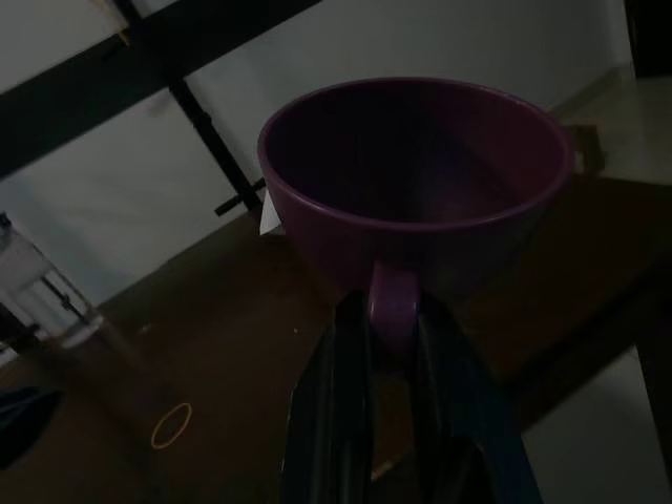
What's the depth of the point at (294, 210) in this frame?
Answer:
0.103 m.
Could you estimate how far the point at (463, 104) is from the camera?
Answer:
0.147 m.
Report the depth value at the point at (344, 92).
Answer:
0.147 m.
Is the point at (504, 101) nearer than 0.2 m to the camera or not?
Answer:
Yes.
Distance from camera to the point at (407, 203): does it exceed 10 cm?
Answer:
Yes.
